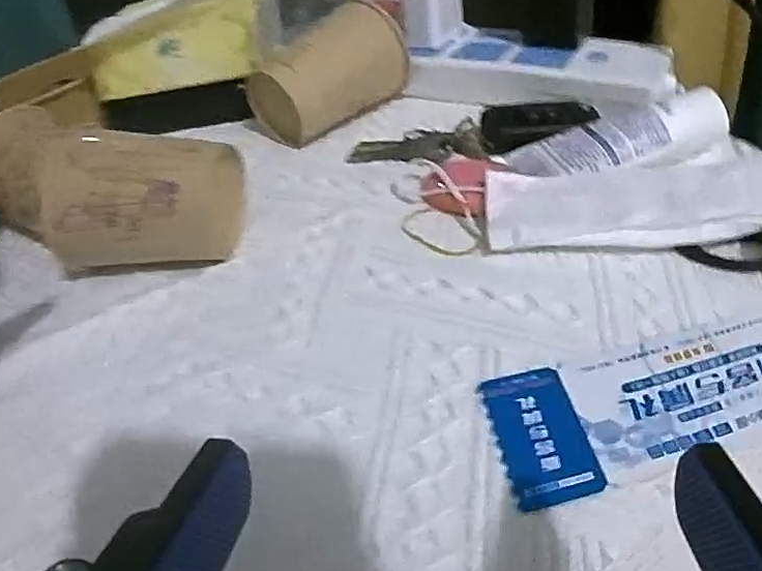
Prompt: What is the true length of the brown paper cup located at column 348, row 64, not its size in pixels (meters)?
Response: 0.10

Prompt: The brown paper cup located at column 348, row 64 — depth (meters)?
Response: 0.36

